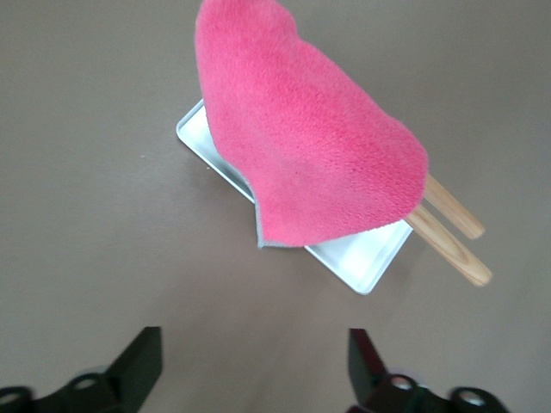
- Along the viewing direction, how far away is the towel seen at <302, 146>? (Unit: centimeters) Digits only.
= 16.0
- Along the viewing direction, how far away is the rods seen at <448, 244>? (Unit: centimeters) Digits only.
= 20.8
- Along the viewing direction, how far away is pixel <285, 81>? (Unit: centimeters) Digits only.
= 15.4
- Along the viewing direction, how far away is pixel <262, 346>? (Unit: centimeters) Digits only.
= 30.2
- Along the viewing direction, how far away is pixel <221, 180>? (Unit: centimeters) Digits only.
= 30.5
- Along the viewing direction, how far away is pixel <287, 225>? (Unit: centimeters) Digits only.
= 22.1
